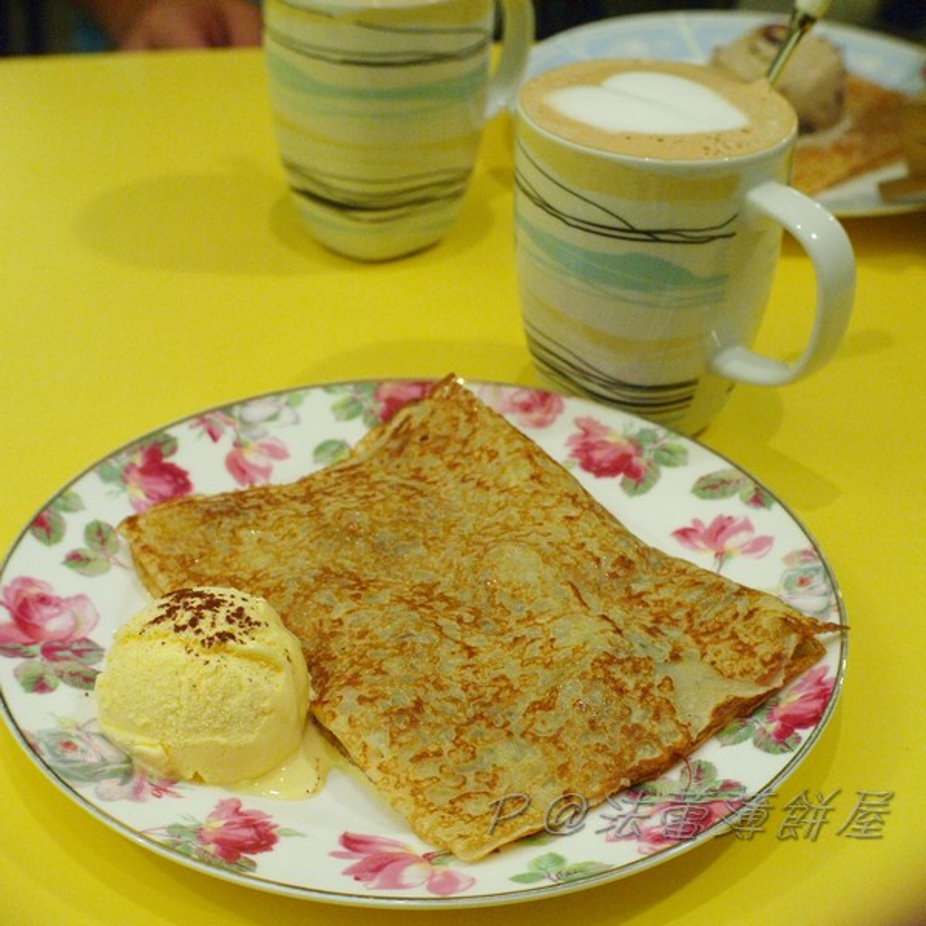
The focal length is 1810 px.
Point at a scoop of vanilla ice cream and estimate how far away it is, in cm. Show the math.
Pixel: (206, 687)
Edge pixels: (98, 681), (310, 692)
Size in the image = √((310 - 98)² + (692 - 681)²) = 212 px
True size ≈ 5.6 cm
Depth = focal length · true size / size in the image = 1810 · 5.6 / 212 = 47.8 cm
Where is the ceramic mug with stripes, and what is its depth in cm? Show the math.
Pixel: (664, 236)
Edge pixels: (599, 60), (723, 403)
Size in the image = √((723 - 599)² + (403 - 60)²) = 365 px
True size ≈ 11.6 cm
Depth = focal length · true size / size in the image = 1810 · 11.6 / 365 = 57.5 cm
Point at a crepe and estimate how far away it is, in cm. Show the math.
Pixel: (485, 624)
Edge pixels: (158, 506), (750, 710)
Size in the image = √((750 - 158)² + (710 - 506)²) = 626 px
True size ≈ 17.5 cm
Depth = focal length · true size / size in the image = 1810 · 17.5 / 626 = 50.6 cm
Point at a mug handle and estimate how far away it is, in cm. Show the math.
Pixel: (827, 287)
Edge pixels: (781, 385), (817, 202)
Size in the image = √((817 - 781)² + (385 - 202)²) = 187 px
True size ≈ 5.7 cm
Depth = focal length · true size / size in the image = 1810 · 5.7 / 187 = 55.2 cm
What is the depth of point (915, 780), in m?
0.496
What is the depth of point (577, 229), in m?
0.572
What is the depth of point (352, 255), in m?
0.721
